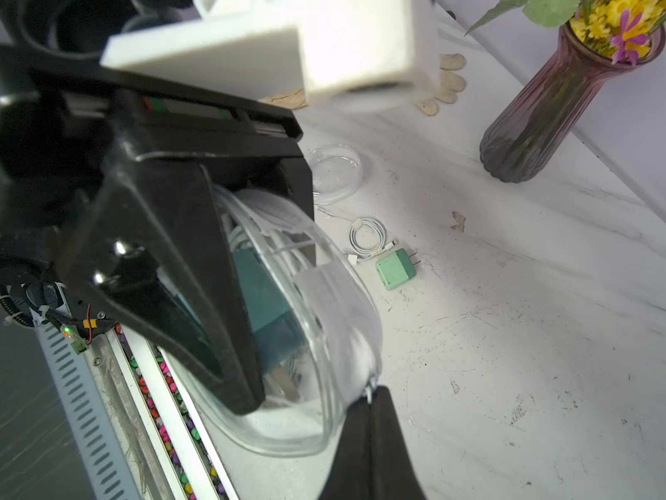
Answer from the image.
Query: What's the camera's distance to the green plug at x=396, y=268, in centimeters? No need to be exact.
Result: 39 centimeters.
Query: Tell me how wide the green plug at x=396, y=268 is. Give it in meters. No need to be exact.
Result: 0.05 meters.
